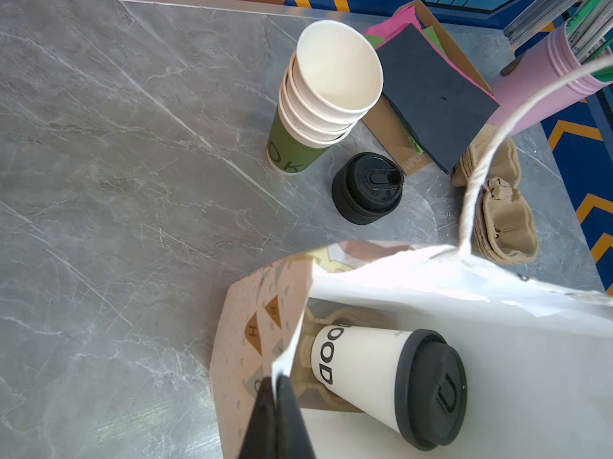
(1) To grasp the cup seen at (x=395, y=371), what opening width is needed in cm? Number only.
Solution: 9
(2) Looking at this photo, what's the depth of the cup seen at (x=395, y=371) in cm? Number only.
Solution: 22
